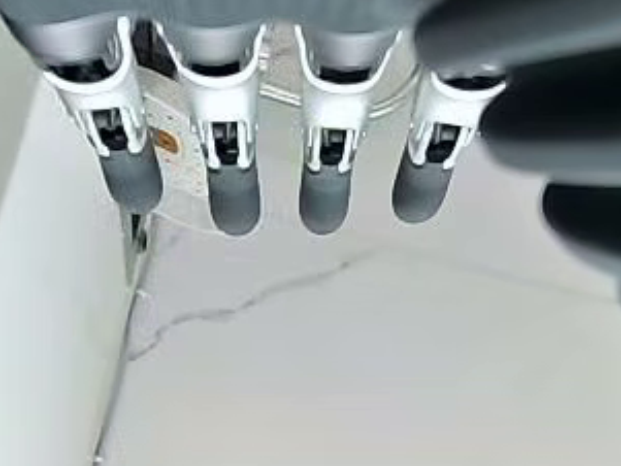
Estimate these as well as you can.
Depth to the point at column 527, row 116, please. approx. 0.081 m
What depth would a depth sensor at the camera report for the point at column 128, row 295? approx. 0.559 m
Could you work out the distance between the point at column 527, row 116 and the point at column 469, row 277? approx. 0.593 m
